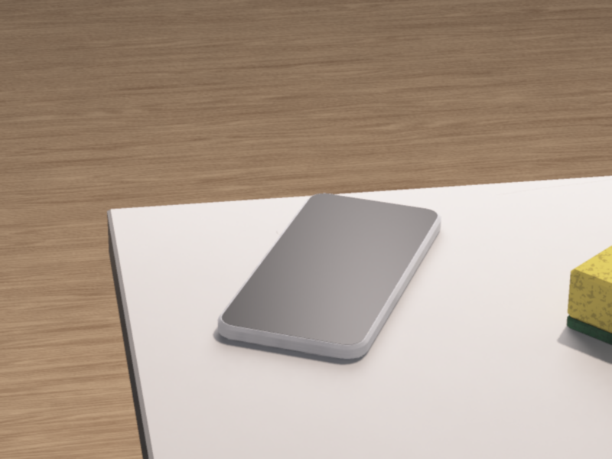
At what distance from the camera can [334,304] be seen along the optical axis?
0.97m

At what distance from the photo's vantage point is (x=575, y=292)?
95.8 centimetres

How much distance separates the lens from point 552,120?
2712mm

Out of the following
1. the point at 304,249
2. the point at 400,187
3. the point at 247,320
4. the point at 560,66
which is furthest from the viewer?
the point at 560,66

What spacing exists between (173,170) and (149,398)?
166.2cm

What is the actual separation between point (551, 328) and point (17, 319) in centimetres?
131.8

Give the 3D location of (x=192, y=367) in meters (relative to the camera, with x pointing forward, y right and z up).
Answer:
(0.934, -0.054, -0.066)

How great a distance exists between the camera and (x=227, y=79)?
2832 mm

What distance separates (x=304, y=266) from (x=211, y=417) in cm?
13.7

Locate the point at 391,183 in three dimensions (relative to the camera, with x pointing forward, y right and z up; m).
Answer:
(2.530, 0.110, 0.060)

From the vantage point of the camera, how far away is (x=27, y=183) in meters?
2.52

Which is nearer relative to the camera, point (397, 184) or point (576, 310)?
point (576, 310)

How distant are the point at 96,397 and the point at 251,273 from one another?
42.83 inches

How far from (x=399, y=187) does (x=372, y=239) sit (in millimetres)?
1487

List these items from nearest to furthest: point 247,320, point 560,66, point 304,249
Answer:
point 247,320 → point 304,249 → point 560,66

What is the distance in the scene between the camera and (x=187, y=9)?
308.5 centimetres

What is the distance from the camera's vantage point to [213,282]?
3.309 ft

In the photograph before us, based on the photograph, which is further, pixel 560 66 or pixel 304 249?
pixel 560 66

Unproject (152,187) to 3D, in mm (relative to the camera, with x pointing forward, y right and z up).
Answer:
(2513, -196, 53)

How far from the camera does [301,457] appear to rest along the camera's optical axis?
866mm

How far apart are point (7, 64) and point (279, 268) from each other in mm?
1937

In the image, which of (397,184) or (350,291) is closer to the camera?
(350,291)

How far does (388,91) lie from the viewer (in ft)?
9.18
